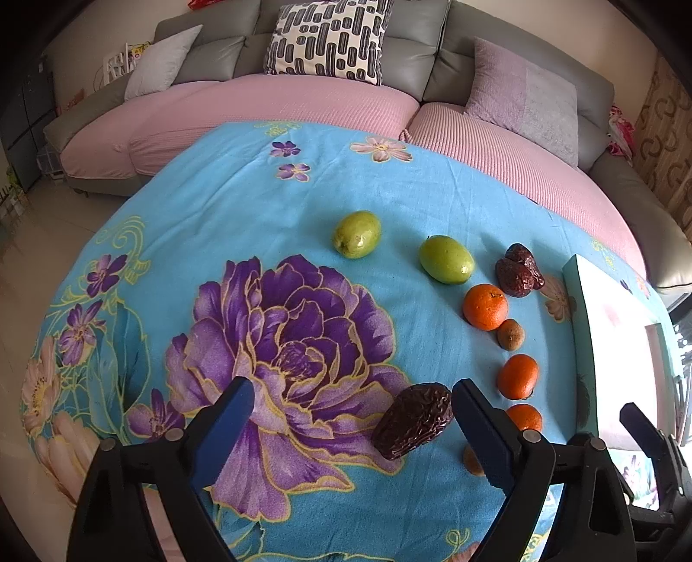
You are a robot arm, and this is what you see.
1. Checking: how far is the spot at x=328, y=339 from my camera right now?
18.3 centimeters
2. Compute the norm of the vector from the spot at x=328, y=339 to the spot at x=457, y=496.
14.4 centimeters
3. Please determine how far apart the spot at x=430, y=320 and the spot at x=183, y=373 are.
18.7 centimeters
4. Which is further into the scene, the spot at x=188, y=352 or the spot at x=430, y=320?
the spot at x=430, y=320
